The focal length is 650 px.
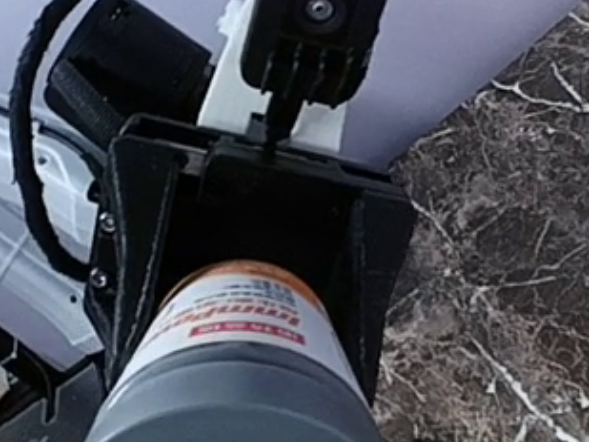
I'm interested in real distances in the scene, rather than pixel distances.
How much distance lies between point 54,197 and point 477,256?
1.105 ft

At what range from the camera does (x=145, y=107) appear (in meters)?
0.281

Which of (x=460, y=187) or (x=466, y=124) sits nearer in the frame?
(x=460, y=187)

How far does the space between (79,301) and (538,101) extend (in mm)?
450

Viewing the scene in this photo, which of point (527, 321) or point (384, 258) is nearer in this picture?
point (384, 258)

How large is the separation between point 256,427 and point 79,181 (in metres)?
0.279

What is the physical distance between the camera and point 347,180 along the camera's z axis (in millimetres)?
217

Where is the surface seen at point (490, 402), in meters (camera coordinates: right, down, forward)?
(0.136, 0.126, 0.428)

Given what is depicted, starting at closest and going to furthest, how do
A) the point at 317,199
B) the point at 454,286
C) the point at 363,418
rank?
1. the point at 363,418
2. the point at 317,199
3. the point at 454,286

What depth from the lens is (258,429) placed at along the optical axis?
83mm

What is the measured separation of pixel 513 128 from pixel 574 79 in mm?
78

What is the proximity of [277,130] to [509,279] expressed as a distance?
32.8cm

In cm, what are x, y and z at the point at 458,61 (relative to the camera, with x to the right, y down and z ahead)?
(18.6, -17.4, 70.2)

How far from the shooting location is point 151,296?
0.527 ft

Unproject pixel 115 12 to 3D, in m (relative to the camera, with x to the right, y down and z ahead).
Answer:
(-0.079, -0.092, 0.272)

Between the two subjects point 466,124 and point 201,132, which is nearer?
point 201,132

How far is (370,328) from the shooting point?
17.8cm

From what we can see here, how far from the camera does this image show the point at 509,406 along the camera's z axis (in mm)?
416

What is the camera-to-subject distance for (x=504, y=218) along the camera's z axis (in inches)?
20.93

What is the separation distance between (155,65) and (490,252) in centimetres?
34.1

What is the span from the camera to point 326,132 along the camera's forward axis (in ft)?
0.751

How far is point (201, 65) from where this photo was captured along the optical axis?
0.282 m

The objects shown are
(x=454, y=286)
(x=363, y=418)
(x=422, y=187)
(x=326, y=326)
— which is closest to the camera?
(x=363, y=418)
